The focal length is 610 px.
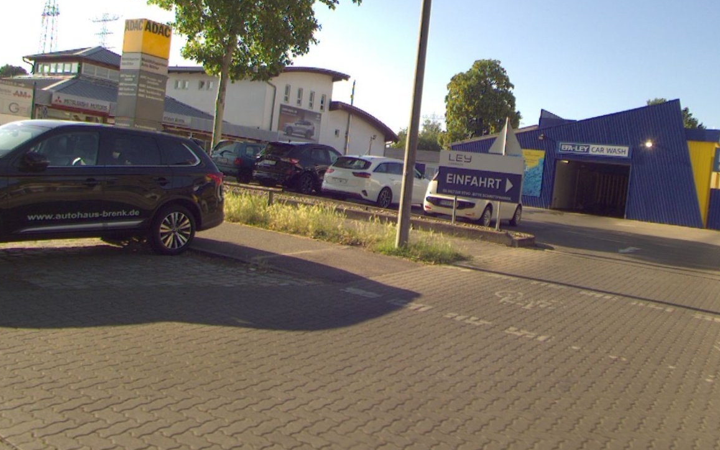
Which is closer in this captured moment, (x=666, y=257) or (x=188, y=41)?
(x=666, y=257)

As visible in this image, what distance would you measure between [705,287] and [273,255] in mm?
7029

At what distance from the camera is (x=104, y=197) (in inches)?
308

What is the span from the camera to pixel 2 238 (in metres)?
7.07

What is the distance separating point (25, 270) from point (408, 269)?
491 cm

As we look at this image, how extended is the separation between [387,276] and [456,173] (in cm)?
624

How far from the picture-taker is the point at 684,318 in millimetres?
7255

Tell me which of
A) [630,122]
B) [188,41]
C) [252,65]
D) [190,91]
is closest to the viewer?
[188,41]

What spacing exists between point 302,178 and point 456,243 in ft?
25.7

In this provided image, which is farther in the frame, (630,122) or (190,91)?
(190,91)

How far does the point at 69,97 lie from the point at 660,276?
117 feet

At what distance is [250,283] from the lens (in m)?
7.43

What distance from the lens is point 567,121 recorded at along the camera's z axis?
28.9 metres

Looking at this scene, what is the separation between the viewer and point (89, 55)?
140 feet

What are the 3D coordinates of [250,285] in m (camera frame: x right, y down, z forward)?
(-1.25, 0.67, 7.29)

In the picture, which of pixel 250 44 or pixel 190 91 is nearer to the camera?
pixel 250 44

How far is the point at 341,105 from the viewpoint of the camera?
175 feet

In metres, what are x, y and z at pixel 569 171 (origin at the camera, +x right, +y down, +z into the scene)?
(11.75, -2.90, 33.46)

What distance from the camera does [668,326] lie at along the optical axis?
6.76 meters

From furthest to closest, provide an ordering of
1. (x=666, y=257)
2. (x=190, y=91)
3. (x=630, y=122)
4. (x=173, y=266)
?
(x=190, y=91)
(x=630, y=122)
(x=666, y=257)
(x=173, y=266)

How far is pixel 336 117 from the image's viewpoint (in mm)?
54603

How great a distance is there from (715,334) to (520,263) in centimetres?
421

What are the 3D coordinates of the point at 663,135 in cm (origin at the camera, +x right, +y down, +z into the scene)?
(1350, -382, 2632)
